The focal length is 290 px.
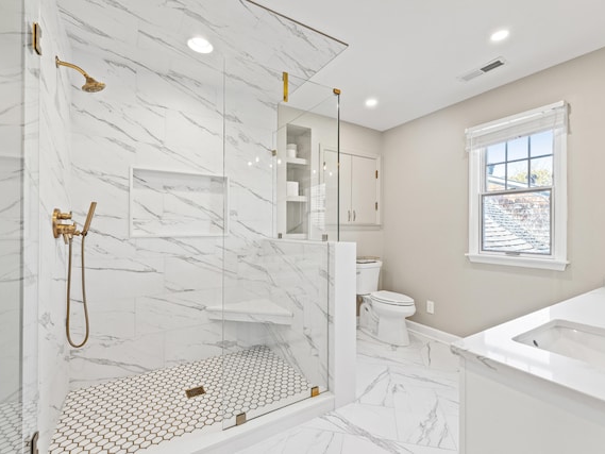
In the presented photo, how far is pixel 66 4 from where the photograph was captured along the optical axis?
5.55 feet

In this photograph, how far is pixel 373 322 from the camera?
9.95ft

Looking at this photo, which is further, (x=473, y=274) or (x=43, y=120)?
(x=473, y=274)

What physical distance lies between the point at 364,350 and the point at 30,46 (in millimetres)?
2906

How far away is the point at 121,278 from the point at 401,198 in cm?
284

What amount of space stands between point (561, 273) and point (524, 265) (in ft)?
0.77

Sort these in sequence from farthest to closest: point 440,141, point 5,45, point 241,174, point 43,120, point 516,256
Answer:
point 440,141, point 516,256, point 241,174, point 43,120, point 5,45

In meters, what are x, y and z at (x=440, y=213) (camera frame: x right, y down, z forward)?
(1.42, -0.14, 2.88)

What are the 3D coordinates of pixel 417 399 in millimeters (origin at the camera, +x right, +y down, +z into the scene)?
(788, 1177, 1928)

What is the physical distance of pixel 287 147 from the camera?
2061mm

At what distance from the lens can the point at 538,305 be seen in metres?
2.17

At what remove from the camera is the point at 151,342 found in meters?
2.29

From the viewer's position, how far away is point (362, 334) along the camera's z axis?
3070mm

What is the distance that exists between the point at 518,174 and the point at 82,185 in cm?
343

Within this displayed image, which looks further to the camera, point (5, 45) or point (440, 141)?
point (440, 141)

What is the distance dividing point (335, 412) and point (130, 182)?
7.21 ft

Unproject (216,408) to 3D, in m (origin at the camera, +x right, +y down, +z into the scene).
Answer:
(-0.53, 1.13, 1.80)

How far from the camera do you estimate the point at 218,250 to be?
2.56 metres

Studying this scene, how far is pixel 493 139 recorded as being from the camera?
2442 millimetres

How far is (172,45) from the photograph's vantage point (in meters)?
2.02

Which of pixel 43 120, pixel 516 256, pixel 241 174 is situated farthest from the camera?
pixel 516 256

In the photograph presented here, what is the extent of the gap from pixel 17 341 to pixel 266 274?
1199 mm

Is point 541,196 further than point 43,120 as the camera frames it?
Yes
